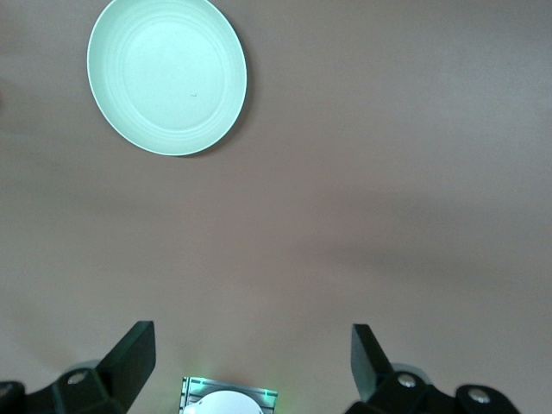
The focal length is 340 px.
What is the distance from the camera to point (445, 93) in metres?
0.489

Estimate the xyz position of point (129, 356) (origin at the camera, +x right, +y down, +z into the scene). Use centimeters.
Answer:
(-5.6, 5.6, 12.4)

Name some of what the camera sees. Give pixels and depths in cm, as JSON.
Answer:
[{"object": "pale green plate", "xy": [166, 75], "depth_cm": 48.8}]

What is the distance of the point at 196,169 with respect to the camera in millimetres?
535

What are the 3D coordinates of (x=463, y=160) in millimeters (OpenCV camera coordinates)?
(290, -74, 519)

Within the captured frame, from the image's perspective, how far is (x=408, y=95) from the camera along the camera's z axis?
49.1 cm

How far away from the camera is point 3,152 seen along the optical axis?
21.07 inches

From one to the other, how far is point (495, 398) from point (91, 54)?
0.561 m

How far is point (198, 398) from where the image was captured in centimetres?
68.6

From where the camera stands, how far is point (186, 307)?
0.619 metres

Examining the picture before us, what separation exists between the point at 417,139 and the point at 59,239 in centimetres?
62.5

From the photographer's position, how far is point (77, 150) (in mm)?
531

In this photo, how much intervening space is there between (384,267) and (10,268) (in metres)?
0.672

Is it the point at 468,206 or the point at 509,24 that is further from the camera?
the point at 468,206

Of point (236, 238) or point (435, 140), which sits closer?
point (435, 140)

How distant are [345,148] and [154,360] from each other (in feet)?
1.419

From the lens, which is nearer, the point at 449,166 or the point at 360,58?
the point at 360,58

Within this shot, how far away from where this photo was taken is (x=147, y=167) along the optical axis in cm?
53.7
